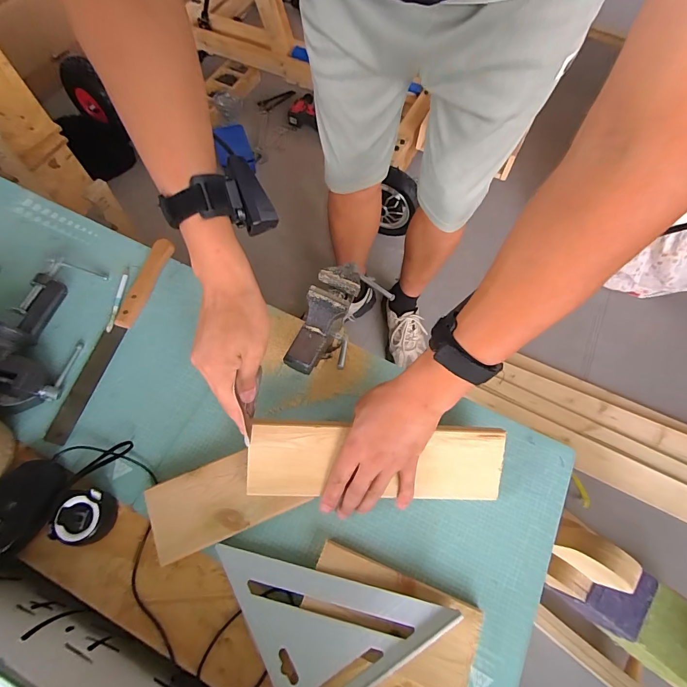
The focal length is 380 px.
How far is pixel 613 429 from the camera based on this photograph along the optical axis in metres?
1.004

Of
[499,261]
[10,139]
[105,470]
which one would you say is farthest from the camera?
[10,139]

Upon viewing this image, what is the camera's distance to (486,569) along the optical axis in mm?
426

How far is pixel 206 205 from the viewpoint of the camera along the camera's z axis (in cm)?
32.4

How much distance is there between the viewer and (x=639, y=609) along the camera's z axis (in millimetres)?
657

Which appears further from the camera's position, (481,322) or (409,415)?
(409,415)

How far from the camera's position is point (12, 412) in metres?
0.459

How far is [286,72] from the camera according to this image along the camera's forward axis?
1374 mm

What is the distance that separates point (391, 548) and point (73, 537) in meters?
0.337

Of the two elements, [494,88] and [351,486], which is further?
[494,88]

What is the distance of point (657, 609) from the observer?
663 mm

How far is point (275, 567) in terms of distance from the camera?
1.355 feet

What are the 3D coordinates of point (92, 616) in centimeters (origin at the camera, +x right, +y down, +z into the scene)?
(-27.5, 29.9, 42.0)

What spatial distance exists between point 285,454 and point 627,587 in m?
0.575

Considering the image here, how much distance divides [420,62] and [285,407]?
45.6cm

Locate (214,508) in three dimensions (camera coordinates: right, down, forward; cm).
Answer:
(-14.3, 18.3, 42.4)

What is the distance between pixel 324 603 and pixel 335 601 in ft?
0.037

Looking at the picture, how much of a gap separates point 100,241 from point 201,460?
0.376 m

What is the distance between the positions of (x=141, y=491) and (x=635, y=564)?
70.2 centimetres

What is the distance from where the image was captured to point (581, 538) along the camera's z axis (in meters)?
0.605

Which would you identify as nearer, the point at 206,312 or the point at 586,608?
the point at 206,312

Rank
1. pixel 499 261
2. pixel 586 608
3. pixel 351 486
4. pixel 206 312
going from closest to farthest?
pixel 499 261, pixel 206 312, pixel 351 486, pixel 586 608

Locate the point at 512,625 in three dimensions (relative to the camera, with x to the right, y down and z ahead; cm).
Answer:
(17.9, 29.9, 40.6)
